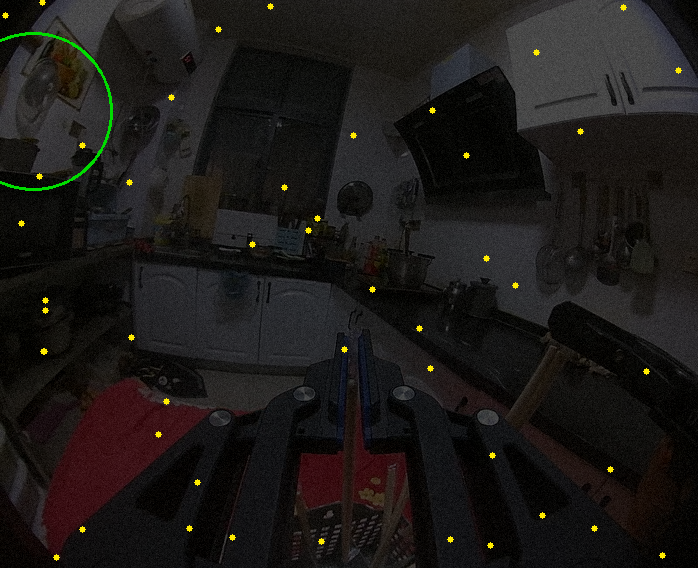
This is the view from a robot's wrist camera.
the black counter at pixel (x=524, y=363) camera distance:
0.59 metres.
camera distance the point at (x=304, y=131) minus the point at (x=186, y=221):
0.39 metres.
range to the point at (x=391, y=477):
0.23 metres.
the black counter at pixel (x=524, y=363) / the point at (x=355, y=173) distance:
1.95 metres.
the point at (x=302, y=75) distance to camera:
1.95 metres.
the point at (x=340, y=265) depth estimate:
1.93 metres.
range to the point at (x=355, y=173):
2.14 metres.
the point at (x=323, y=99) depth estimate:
2.05 metres.
